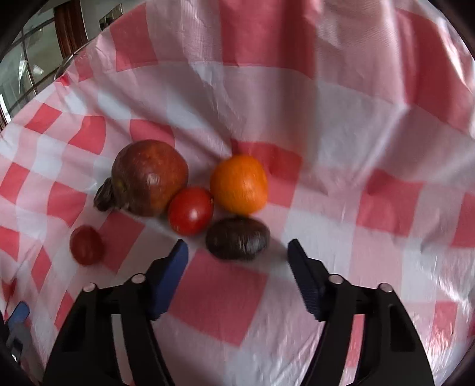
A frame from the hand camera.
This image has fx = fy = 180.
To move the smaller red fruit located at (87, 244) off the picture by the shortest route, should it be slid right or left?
left
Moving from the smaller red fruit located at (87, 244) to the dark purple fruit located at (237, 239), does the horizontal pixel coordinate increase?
yes
